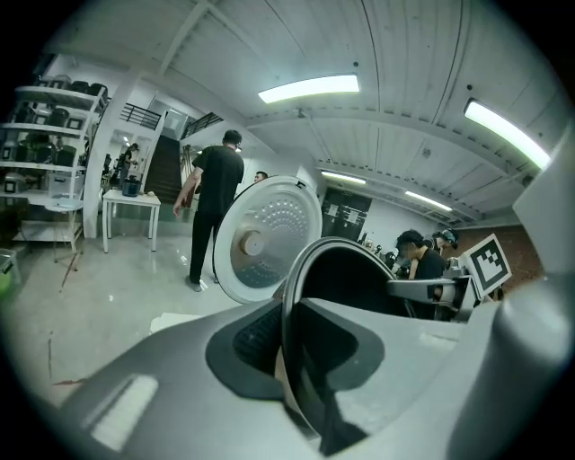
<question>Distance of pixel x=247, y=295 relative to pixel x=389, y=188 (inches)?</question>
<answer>About 175.5 in apart.</answer>
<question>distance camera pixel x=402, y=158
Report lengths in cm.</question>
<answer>The depth is 196.6 cm.</answer>
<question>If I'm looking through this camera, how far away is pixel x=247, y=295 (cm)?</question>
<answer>Its depth is about 23.4 cm.</answer>
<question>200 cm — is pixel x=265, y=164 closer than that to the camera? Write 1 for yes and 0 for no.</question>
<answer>0</answer>
